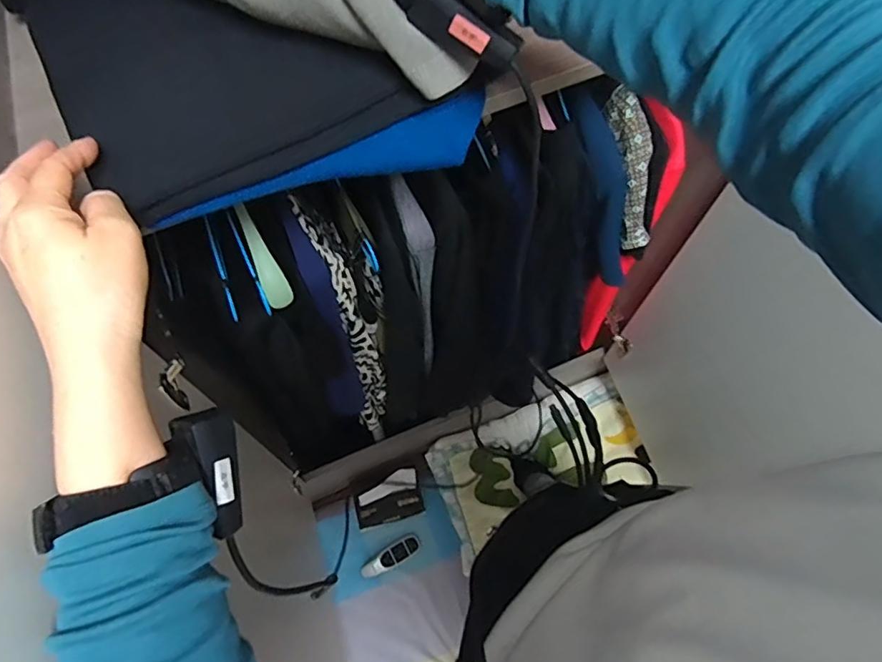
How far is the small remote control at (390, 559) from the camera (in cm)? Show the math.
Edges: (364, 577), (418, 538)
Actual size parallel to the image plane ≈ 14.5 cm
Size in pixels = sqrt((418 - 364)^2 + (577 - 538)^2) = 67 px
Focal length ≈ 560 px
Distance = focal length * actual size / size in pixels = 560 * 14.5 / 67 = 121.2 cm
